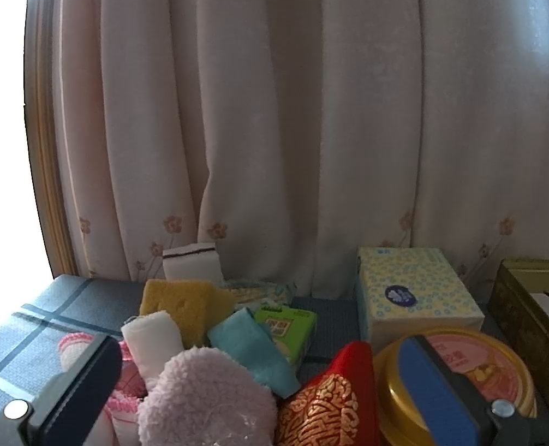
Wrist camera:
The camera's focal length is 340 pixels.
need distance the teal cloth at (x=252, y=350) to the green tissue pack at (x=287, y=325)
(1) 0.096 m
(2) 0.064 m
(2) 0.064 m
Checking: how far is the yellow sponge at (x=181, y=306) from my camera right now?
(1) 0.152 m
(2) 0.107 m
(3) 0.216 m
(3) 0.216 m
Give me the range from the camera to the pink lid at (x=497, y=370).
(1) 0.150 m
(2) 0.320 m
(1) 0.150 m
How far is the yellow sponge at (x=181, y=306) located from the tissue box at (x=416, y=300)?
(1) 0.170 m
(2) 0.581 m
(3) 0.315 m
(1) 0.170 m
